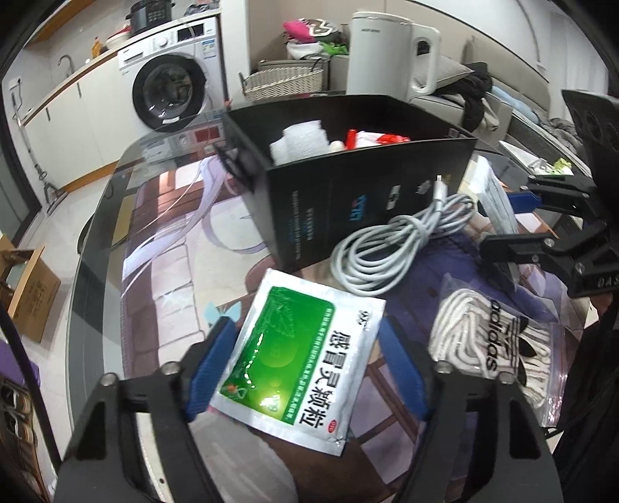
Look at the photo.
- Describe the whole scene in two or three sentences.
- A table holds an open black box, a coiled pale cable, a green and white packet and a clear bag of cream cord, with gripper fingers reaching in at the bottom. Another dark mechanical gripper is at the right. Behind the table are white kitchen cabinets on the left and a sofa with clothes and cushions on the right.
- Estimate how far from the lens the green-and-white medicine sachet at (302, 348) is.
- 113 mm
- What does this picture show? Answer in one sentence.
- A robot gripper's view of a cluttered table in a home, with several small items lying around an open box.
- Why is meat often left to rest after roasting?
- Resting helps the meat hold on to its juices when it is cut.
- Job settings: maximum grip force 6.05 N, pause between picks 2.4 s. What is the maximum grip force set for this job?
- 6.05 N
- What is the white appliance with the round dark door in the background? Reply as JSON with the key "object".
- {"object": "washing machine"}
